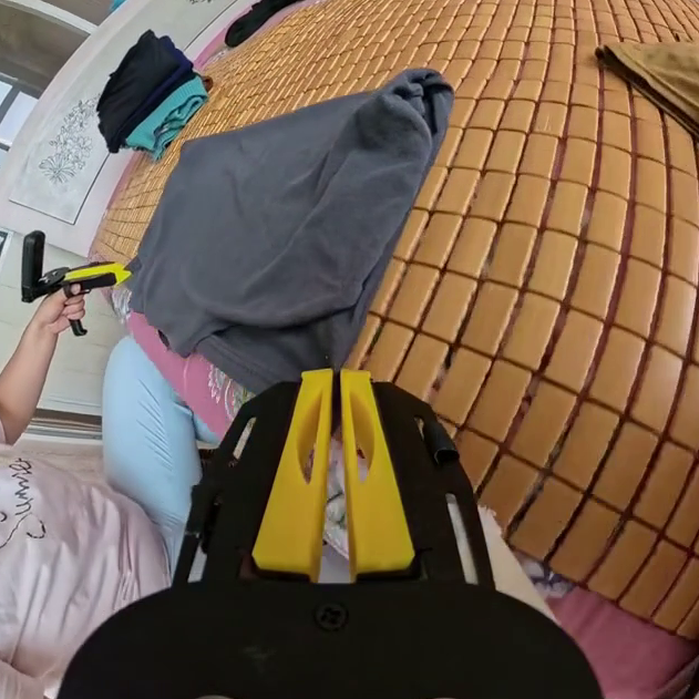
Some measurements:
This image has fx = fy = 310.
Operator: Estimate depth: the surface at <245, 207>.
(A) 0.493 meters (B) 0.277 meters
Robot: (B)
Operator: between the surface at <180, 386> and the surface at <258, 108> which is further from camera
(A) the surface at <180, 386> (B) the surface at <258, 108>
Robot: (B)
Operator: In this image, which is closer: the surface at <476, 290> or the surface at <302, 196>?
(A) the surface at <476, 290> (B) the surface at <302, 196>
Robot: (A)
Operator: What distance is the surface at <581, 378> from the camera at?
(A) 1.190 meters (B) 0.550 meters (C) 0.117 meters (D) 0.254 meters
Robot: (C)
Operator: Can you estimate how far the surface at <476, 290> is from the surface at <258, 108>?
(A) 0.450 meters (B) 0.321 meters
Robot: (A)
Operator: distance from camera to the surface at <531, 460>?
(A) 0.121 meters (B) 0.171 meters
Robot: (A)
